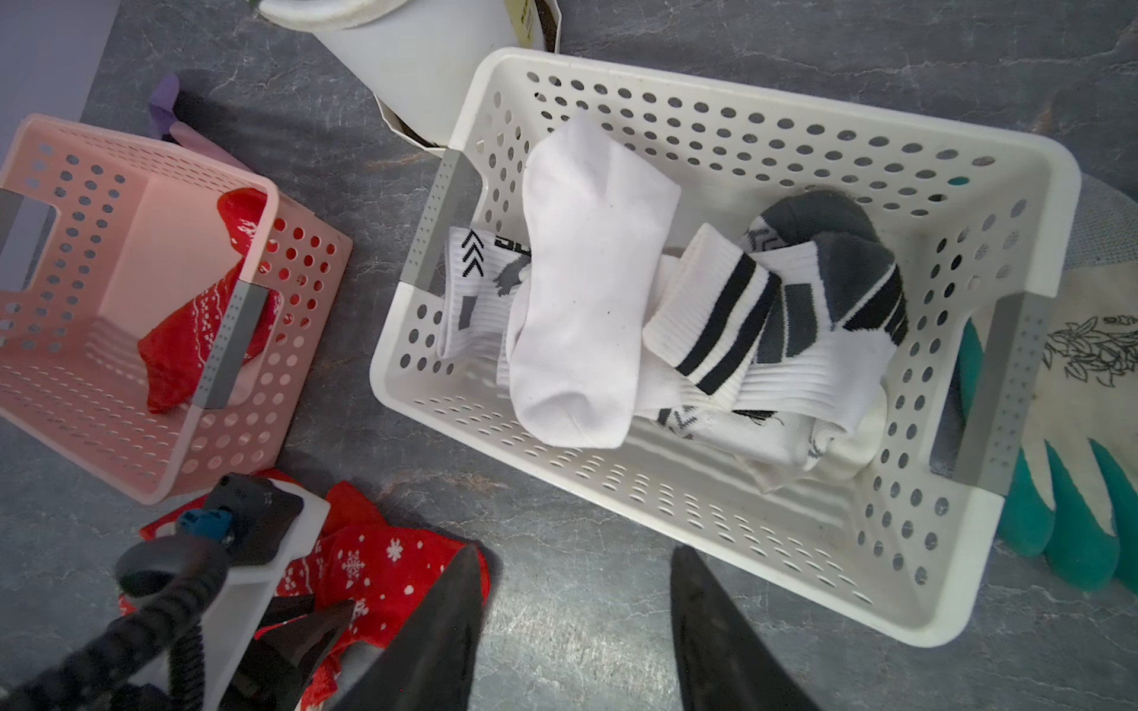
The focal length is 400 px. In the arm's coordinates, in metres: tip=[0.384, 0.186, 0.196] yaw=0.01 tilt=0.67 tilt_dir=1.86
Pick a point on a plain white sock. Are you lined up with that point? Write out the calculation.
Plain white sock: pixel (584, 277)
Spot straight below the gripper: (617, 496)
Error right in the picture ≈ -0.017 m
Error up in the picture ≈ 0.106 m
Picture right, in the arm's axes = (cos(yaw), sin(yaw)) = (cos(0.01), sin(0.01)) = (1.000, 0.010)
Picture up, in the arm's axes = (-sin(yaw), cos(yaw)) = (-0.010, 1.000)
Move = error right × picture right + error up × picture up = -0.017 × (1.000, 0.010) + 0.106 × (-0.010, 1.000) = (-0.018, 0.106) m
New position = tip + move = (0.384, 0.186) + (-0.018, 0.106) = (0.366, 0.292) m
Distance to move = √((-0.018)² + 0.106²) = 0.108 m
Lined up (within 0.02 m)? 0.108 ≥ 0.02, so no
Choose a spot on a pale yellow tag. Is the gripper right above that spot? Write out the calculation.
Pale yellow tag: pixel (530, 24)
Spot straight below the gripper: (617, 496)
Error right in the picture ≈ -0.057 m
Error up in the picture ≈ 0.283 m
Picture right, in the arm's axes = (cos(yaw), sin(yaw)) = (cos(0.01), sin(0.01)) = (1.000, 0.010)
Picture up, in the arm's axes = (-sin(yaw), cos(yaw)) = (-0.010, 1.000)
Move = error right × picture right + error up × picture up = -0.057 × (1.000, 0.010) + 0.283 × (-0.010, 1.000) = (-0.060, 0.282) m
New position = tip + move = (0.384, 0.186) + (-0.060, 0.282) = (0.324, 0.468) m
Distance to move = √((-0.060)² + 0.282²) = 0.288 m
Lined up (within 0.02 m)? 0.288 ≥ 0.02, so no
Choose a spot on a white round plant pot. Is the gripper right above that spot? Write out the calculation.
White round plant pot: pixel (418, 55)
Spot straight below the gripper: (617, 496)
Error right in the picture ≈ -0.108 m
Error up in the picture ≈ 0.225 m
Picture right, in the arm's axes = (cos(yaw), sin(yaw)) = (cos(0.01), sin(0.01)) = (1.000, 0.010)
Picture up, in the arm's axes = (-sin(yaw), cos(yaw)) = (-0.010, 1.000)
Move = error right × picture right + error up × picture up = -0.108 × (1.000, 0.010) + 0.225 × (-0.010, 1.000) = (-0.110, 0.224) m
New position = tip + move = (0.384, 0.186) + (-0.110, 0.224) = (0.274, 0.410) m
Distance to move = √((-0.110)² + 0.224²) = 0.250 m
Lined up (within 0.02 m)? 0.250 ≥ 0.02, so no
